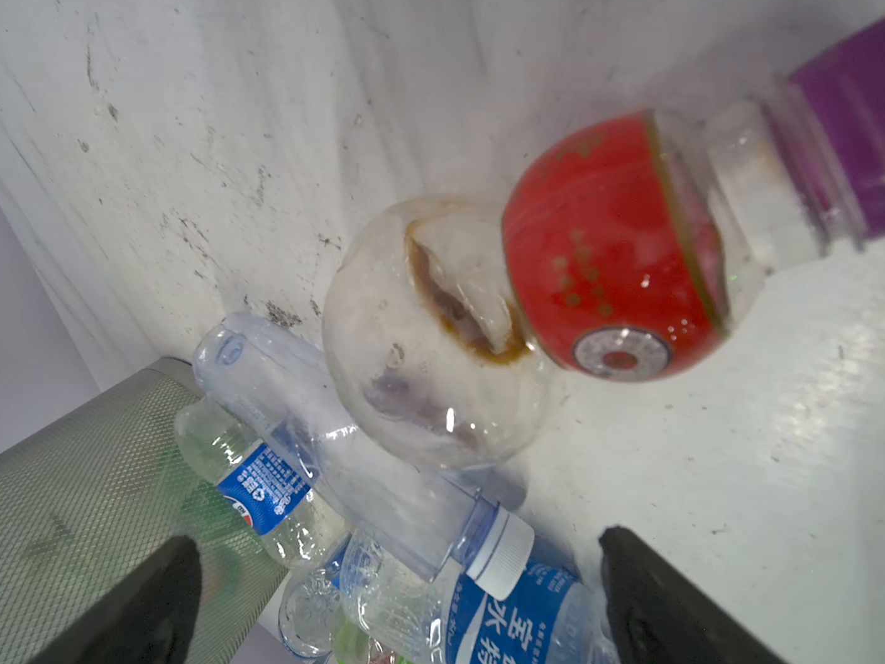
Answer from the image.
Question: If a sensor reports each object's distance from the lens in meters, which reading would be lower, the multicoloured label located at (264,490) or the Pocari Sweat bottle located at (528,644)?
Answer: The Pocari Sweat bottle

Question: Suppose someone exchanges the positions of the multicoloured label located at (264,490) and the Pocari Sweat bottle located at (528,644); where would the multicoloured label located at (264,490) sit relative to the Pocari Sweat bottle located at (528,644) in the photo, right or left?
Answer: Right

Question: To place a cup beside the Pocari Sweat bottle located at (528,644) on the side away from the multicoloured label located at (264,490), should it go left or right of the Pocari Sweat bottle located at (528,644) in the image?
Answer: Right

